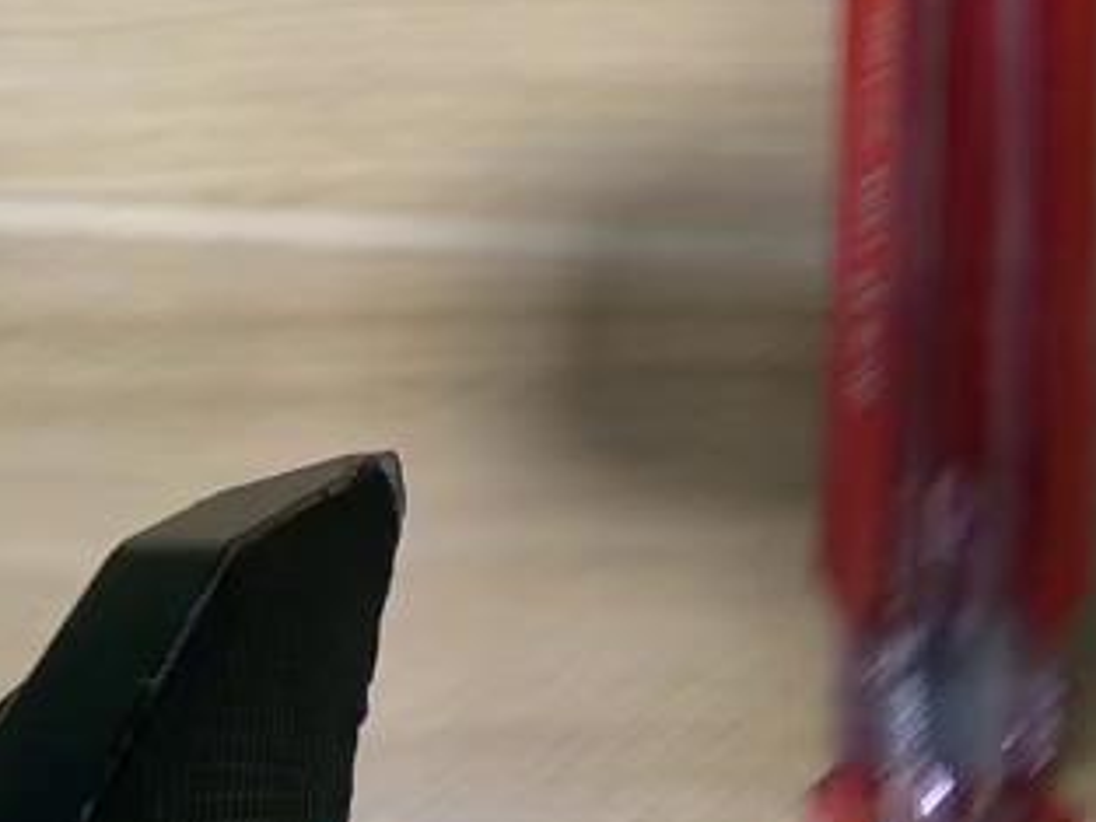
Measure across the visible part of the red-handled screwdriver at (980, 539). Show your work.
True size ≈ 2.4 cm
Edge pixels: (823, 534), (1089, 543)
Size in the image = √((1089 − 823)² + (543 − 534)²) = 266 px
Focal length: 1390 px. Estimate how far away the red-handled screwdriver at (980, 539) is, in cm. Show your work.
Depth = focal length × true size / size in the image = 1390 × 2.4 / 266 = 12.5 cm
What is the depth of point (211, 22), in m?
0.139
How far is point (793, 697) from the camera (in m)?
0.127
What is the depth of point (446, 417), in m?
0.133
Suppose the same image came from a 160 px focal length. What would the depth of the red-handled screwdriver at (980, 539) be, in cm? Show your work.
Depth = focal length × true size / size in the image = 160 × 2.4 / 266 = 1.4 cm
